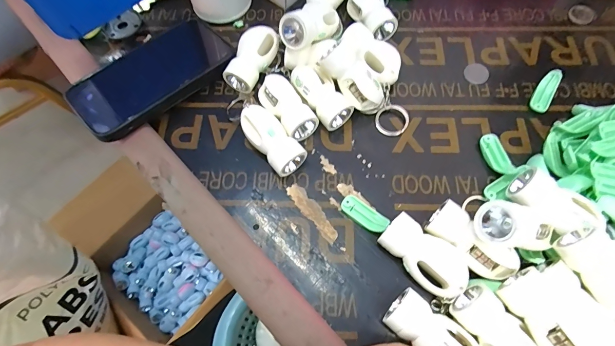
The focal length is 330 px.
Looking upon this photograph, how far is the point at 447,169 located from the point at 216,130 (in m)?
0.210

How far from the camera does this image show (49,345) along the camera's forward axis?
0.262 meters

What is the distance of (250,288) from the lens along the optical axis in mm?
242

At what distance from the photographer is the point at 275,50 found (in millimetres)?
324

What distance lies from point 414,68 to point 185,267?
0.753m

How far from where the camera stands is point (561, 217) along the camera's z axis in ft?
0.782

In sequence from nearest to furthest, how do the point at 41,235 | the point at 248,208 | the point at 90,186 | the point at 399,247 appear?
the point at 399,247, the point at 248,208, the point at 41,235, the point at 90,186

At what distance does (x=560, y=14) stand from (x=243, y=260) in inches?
16.00

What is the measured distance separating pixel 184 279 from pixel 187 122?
2.125 feet

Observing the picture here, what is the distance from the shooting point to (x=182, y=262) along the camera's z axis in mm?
854

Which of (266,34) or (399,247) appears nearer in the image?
(399,247)

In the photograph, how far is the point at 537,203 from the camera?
0.795ft

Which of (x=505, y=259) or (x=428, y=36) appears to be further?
(x=428, y=36)

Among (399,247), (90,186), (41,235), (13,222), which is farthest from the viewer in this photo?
(90,186)

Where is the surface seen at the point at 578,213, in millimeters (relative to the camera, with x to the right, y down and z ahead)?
(194, 29, 239)

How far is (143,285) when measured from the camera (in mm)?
840

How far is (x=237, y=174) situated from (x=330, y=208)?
0.283 feet

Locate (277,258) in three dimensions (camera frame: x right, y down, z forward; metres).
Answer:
(-0.024, 0.068, 0.264)

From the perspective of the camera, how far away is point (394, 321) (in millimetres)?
220

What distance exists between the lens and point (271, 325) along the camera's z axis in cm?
23.3

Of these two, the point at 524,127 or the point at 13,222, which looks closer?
the point at 524,127

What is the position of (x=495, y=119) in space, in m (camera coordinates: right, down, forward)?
(0.173, -0.049, 0.306)

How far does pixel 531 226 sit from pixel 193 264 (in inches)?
31.16
